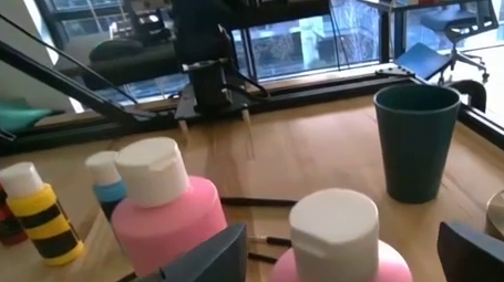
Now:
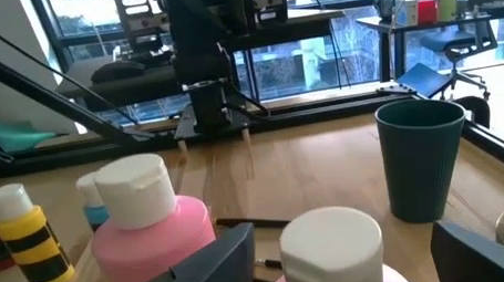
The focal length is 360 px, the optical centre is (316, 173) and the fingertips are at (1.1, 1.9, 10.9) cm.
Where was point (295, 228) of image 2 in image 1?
[301, 208]
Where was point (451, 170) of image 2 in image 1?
[445, 154]
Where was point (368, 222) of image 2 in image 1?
[366, 203]
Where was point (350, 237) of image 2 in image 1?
[351, 216]
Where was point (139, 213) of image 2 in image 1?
[155, 193]
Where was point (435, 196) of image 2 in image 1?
[430, 178]
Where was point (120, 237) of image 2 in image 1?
[137, 214]
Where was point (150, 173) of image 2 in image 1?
[166, 155]
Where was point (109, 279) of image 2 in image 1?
[126, 252]
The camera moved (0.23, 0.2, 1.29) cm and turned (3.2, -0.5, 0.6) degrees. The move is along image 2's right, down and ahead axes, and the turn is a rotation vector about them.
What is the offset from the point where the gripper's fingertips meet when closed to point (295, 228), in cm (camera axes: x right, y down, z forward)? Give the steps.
Same point in image 1: (301, 208)
Lens distortion: small
With the camera's turn undone = (301, 208) rotated by (-3.2, 0.5, -0.6) degrees = (305, 229)
Shift in x = 305 - 295 = 10 px
Pixels from centre = 305 - 316 = -11 px
Depth = (focal length * move right - pixels from centre * move ahead) / shift = (360 * 0.23 - (-11) * 1.29) / 10 = (82.8 - (-14.19)) / 10 = 96.99 / 10 = 9.7 cm
Right of the camera = (x - centre x) * depth / focal length = (295 - 316) * 9.7 / 360 = -0.6 cm
Down from the camera = (y - centre y) * depth / focal length = (228 - 173) * 9.7 / 360 = 1.5 cm
Offset = (right, down, depth) - fingertips = (-0.6, 1.5, 9.7) - (1.1, 1.9, 10.9) = (-1.7, -0.4, -1.2) cm
Is that point where the fingertips would close? yes
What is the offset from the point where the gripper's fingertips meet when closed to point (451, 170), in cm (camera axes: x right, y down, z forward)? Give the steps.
Same point in image 1: (445, 154)
Lens distortion: small
With the camera's turn undone = (445, 154) rotated by (-3.2, 0.5, -0.6) degrees = (448, 173)
Shift in x = 448 - 451 = -3 px, too small to triangulate
Estimated depth ≈ 33.5 cm
Right of the camera = (x - centre x) * depth / focal length = (451 - 316) * 33.5 / 360 = 12.6 cm
Down from the camera = (y - centre y) * depth / focal length = (170 - 173) * 33.5 / 360 = -0.3 cm
Offset = (right, down, depth) - fingertips = (12.6, -0.3, 33.5) - (1.1, 1.9, 10.9) = (11.5, -2.2, 22.6) cm
Is that point where the fingertips would close? no
